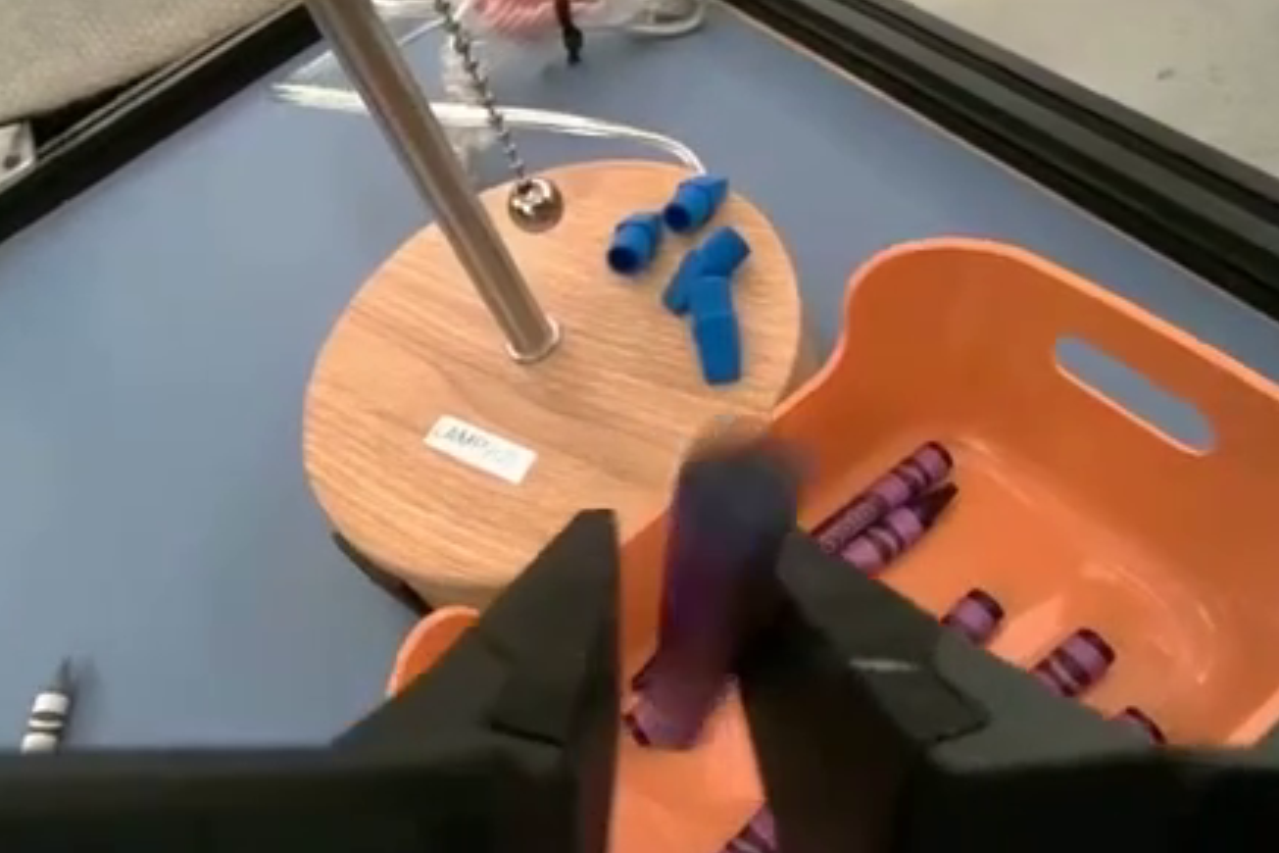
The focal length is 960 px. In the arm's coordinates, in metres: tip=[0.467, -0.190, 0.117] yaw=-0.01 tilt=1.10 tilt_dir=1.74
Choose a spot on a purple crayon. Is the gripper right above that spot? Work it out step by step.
Purple crayon: pixel (710, 580)
Going straight down, the gripper lands at: (823, 845)
Gap right in the picture ~ 0.007 m (measured parallel to the ground, though from here the point appears left of the landing spot)
Gap up in the picture ~ -0.012 m (measured parallel to the ground, though from here the point appears above the landing spot)
Picture right, in the arm's axes = (cos(yaw), sin(yaw)) = (cos(-0.01), sin(-0.01)) = (1.000, -0.010)
Picture up, in the arm's axes = (-sin(yaw), cos(yaw)) = (0.010, 1.000)
Move = gap right * picture right + gap up * picture up = 0.007 * (1.000, -0.010) + (-0.012) * (0.010, 1.000) = (0.007, -0.012) m
Goal = tip + move = (0.467, -0.190) + (0.007, -0.012) = (0.474, -0.202) m
Distance to move = sqrt(0.007**2 + (-0.012)**2) = 0.014 m
Lined up (within 0.02 m)? 0.014 < 0.02, so yes
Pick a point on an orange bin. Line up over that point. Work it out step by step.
Orange bin: pixel (1174, 510)
Going straight down, the gripper lands at: (823, 845)
Gap right in the picture ~ 0.079 m
Gap up in the picture ~ 0.048 m
Picture right, in the arm's axes = (cos(yaw), sin(yaw)) = (cos(-0.01), sin(-0.01)) = (1.000, -0.010)
Picture up, in the arm's axes = (-sin(yaw), cos(yaw)) = (0.010, 1.000)
Move = gap right * picture right + gap up * picture up = 0.079 * (1.000, -0.010) + 0.048 * (0.010, 1.000) = (0.079, 0.047) m
Goal = tip + move = (0.467, -0.190) + (0.079, 0.047) = (0.546, -0.143) m
Distance to move = sqrt(0.079**2 + 0.047**2) = 0.092 m
Lined up to begin with (within 0.02 m)? 0.092 >= 0.02, so no
